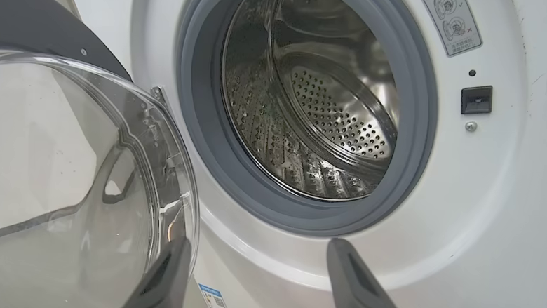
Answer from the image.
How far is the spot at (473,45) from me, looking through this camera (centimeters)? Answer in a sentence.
In camera coordinates, the spot at (473,45) has a depth of 26.3 cm.
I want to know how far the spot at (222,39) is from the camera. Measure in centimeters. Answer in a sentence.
The range from the camera to the spot at (222,39) is 43.2 cm.
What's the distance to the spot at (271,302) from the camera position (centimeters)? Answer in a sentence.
The distance from the camera to the spot at (271,302) is 51.5 cm.
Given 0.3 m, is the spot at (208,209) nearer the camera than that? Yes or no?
No.
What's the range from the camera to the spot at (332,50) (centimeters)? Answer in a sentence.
Relative to the camera, the spot at (332,50) sits at a depth of 61.9 cm.
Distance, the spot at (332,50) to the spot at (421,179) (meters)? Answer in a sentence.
A string stretched from the spot at (332,50) to the spot at (421,179) would measure 0.356 m.
